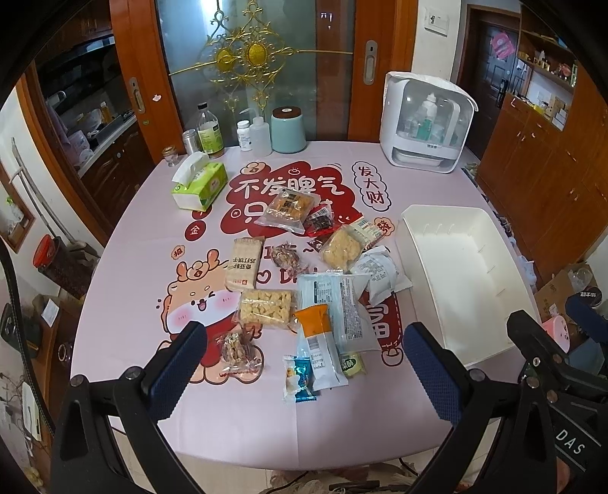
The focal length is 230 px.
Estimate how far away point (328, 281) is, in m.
0.395
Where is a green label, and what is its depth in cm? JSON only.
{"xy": [208, 131], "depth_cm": 60.8}
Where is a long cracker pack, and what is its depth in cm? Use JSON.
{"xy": [243, 262], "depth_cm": 43.9}
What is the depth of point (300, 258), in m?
0.457
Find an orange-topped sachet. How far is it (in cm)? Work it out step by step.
Pixel: (313, 323)
Edge pixels: (309, 306), (317, 334)
Apparent size = √((317 - 309)² + (334 - 306)²) = 29 px
Real size ≈ 4.3 cm
Depth = focal length · real size / apparent size = 230 · 4.3 / 29 = 34.1 cm
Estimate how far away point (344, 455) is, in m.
0.251
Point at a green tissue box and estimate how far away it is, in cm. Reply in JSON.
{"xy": [200, 184], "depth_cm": 50.6}
